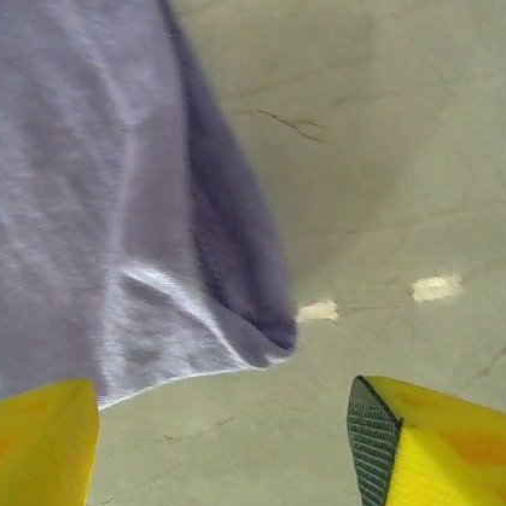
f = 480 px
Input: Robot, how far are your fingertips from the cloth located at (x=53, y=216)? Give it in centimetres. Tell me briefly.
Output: Measured from the fingertips, the cloth located at (x=53, y=216) is 7.1 cm away.
